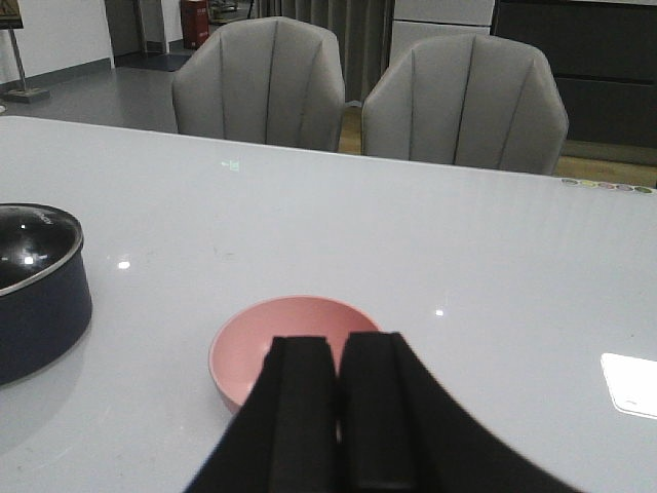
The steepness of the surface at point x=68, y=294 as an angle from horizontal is 83 deg.
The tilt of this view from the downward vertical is 60 deg.
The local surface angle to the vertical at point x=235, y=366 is 37 deg.
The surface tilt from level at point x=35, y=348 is 85 deg.
